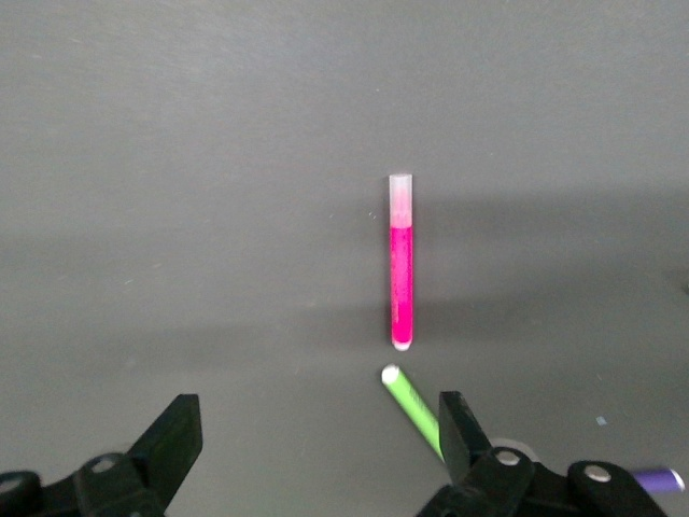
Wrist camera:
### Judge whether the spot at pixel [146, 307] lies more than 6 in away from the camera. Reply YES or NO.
YES.

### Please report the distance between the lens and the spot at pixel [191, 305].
Roughly 325 mm from the viewpoint.

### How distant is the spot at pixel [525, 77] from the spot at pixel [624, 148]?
About 88 mm, straight-line.

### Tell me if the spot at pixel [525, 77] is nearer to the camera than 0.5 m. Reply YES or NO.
YES.

